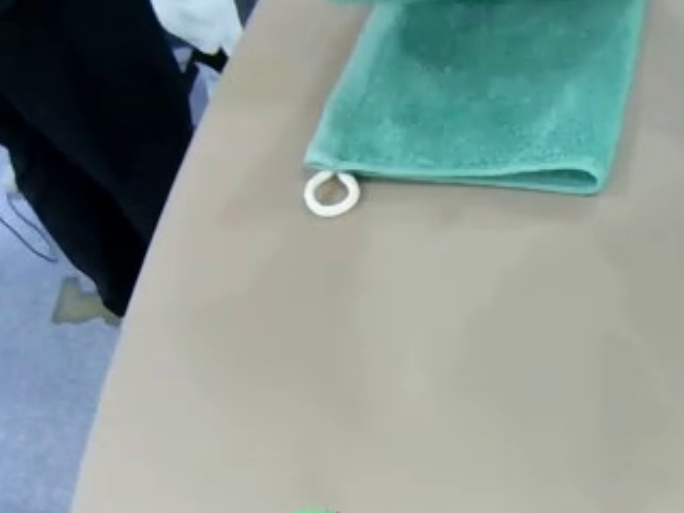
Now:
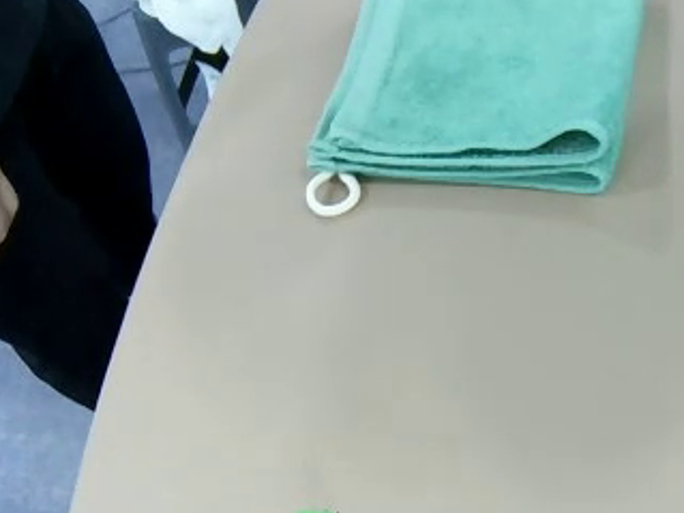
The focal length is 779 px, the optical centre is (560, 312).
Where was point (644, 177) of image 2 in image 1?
[642, 178]
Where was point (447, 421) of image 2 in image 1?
[445, 422]
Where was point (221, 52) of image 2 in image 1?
[220, 53]
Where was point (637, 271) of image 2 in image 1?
[635, 272]
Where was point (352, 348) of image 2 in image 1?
[351, 349]
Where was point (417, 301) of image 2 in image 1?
[415, 302]
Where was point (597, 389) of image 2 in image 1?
[595, 390]
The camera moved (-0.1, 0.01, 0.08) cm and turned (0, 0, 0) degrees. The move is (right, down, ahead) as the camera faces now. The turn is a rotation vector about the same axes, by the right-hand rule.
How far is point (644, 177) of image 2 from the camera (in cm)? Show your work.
In image 1: (642, 178)
Lens distortion: small
Without the rotation = (642, 178) rotated by (0, 0, 0) degrees = (642, 178)
Disparity in x = 642 - 644 = -2 px, too small to triangulate
Estimated depth ≈ 41.4 cm
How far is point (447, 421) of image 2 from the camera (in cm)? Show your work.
In image 1: (445, 422)
Lens distortion: small
Without the rotation = (445, 422) rotated by (0, 0, 0) degrees = (445, 422)
Disparity in x = 445 - 447 = -2 px, too small to triangulate
Estimated depth ≈ 35.4 cm
